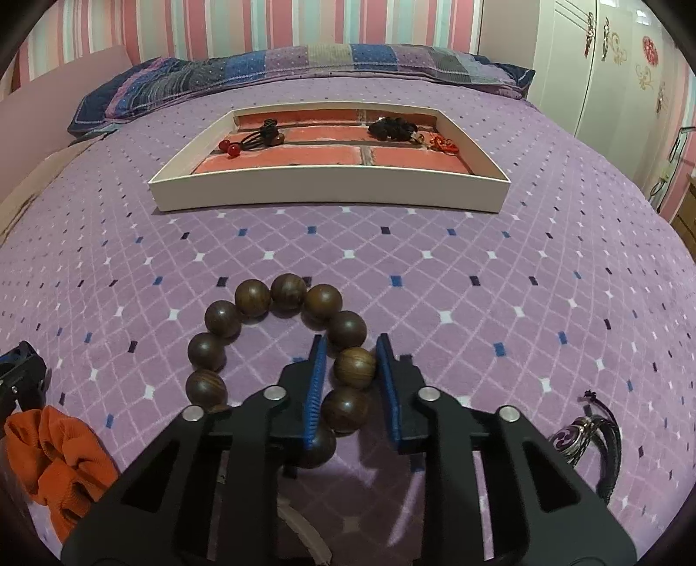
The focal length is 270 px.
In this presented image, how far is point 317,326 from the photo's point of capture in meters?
0.14

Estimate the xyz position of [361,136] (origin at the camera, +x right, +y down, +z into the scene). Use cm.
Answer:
(1.9, -18.8, 32.4)

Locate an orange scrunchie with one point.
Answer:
(57, 457)

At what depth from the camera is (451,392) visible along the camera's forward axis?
0.11 m

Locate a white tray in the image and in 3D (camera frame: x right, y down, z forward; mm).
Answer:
(331, 186), at (-13, -71, 205)

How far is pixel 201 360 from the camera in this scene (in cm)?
10.9

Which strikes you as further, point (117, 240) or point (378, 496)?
point (117, 240)

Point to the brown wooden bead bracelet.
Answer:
(279,330)

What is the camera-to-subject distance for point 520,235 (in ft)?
0.64

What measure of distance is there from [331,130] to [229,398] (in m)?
0.35

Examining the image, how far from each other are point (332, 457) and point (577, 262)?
240mm

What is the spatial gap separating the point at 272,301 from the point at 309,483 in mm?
96

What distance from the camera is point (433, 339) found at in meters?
0.13

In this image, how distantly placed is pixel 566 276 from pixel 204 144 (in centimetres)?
41.7

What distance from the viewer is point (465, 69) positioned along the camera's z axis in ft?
2.66

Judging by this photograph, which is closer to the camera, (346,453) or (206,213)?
(346,453)

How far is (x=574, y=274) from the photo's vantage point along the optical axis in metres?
0.16

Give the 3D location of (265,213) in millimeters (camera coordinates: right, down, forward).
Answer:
(-66, -51, 206)

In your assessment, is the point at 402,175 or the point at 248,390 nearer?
the point at 248,390

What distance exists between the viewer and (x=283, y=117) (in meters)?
0.36
